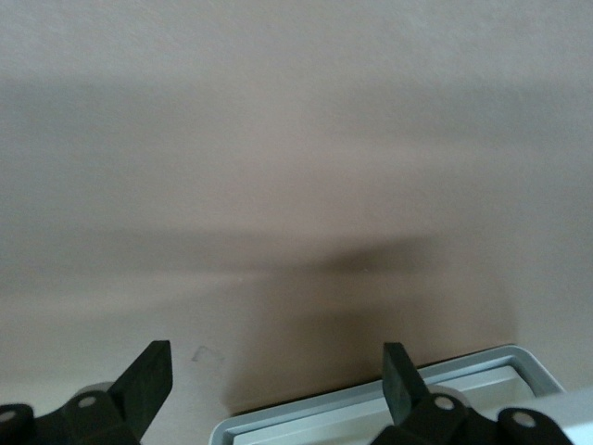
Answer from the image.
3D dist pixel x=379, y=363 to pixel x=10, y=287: 298 millimetres
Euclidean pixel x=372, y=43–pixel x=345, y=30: 17 millimetres
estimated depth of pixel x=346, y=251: 262 millimetres
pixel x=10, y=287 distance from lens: 266 millimetres
